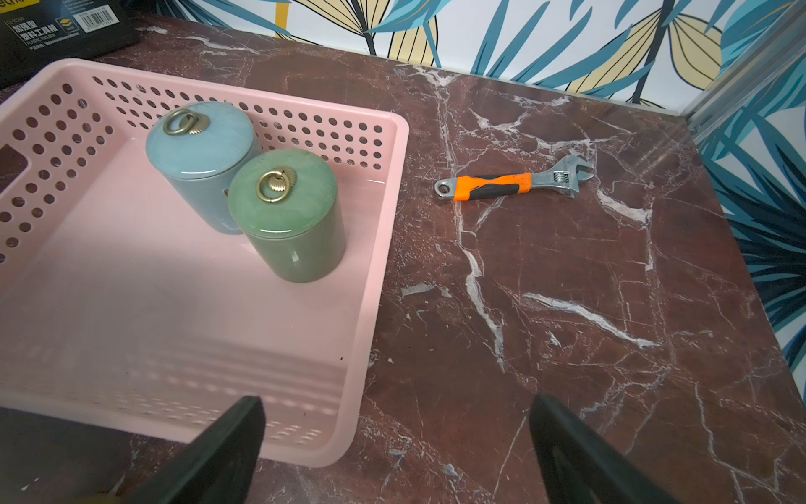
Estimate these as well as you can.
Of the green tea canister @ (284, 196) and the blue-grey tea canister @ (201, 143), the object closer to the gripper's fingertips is the green tea canister.
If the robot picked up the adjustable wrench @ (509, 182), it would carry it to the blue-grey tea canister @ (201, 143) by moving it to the left in the frame.
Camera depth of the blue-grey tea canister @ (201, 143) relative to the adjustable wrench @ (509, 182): closer.
